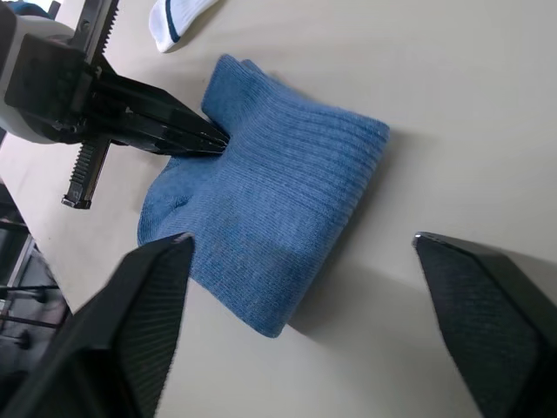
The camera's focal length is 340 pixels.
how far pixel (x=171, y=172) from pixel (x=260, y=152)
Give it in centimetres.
Roughly 6 centimeters
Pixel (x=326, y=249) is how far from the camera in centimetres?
Roughly 12 centimeters
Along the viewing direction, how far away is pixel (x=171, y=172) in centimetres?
Roughly 18 centimeters
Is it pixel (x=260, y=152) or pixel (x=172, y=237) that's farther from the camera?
Pixel (x=260, y=152)
